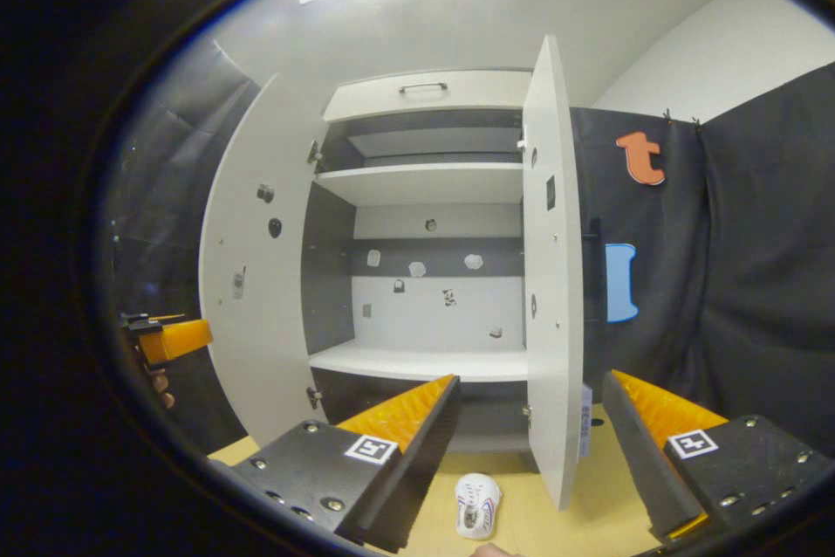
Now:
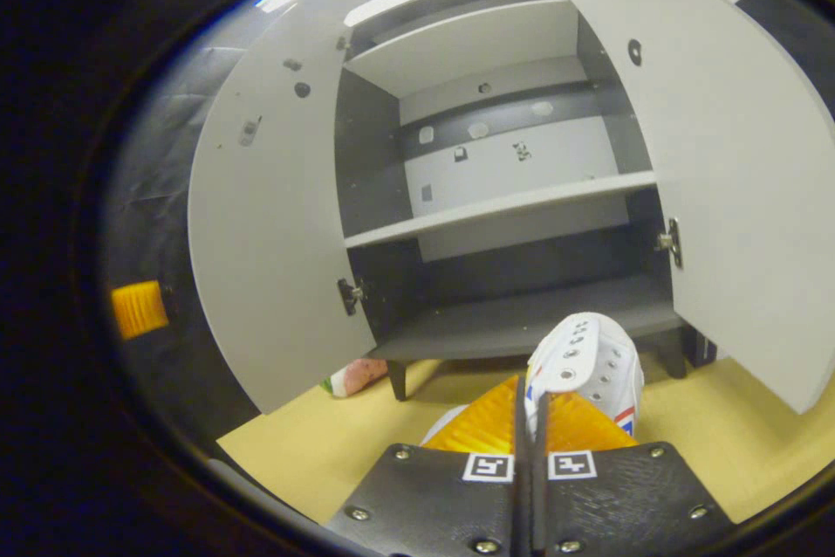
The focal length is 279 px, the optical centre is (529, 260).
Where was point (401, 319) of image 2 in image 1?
[349, 411]
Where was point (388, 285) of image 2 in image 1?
[339, 388]
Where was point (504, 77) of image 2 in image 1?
[450, 219]
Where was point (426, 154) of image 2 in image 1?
[371, 276]
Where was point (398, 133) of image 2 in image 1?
[350, 248]
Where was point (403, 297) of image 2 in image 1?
[343, 395]
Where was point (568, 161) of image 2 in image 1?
[483, 310]
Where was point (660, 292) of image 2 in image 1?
[527, 427]
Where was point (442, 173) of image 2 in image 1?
[382, 298]
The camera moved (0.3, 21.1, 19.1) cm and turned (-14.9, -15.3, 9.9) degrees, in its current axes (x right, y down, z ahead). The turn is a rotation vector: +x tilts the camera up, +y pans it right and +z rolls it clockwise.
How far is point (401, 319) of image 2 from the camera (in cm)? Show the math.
Match in image 1: (349, 411)
Lens distortion: too large to triangulate
Estimated depth ≈ 49.6 cm
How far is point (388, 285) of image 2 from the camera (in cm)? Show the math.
Match in image 1: (339, 388)
Lens distortion: too large to triangulate
Estimated depth ≈ 47.9 cm
